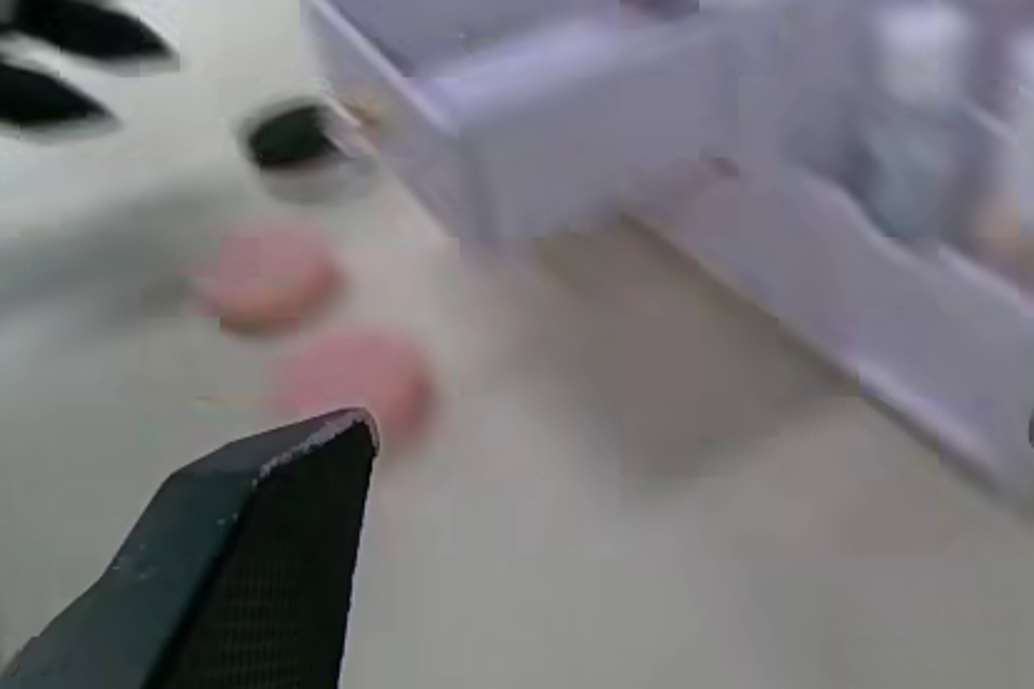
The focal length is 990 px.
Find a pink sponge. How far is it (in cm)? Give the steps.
Location: (265, 280)
Edge pixels: (204, 310), (332, 247)
Size in the image = √((332 − 204)² + (310 − 247)²) = 143 px
True size ≈ 5.7 cm
Distance from the camera = focal length × true size / size in the image = 990 × 5.7 / 143 = 39.5 cm
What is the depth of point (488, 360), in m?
0.37
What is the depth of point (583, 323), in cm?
37.6
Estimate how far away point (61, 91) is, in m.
0.38
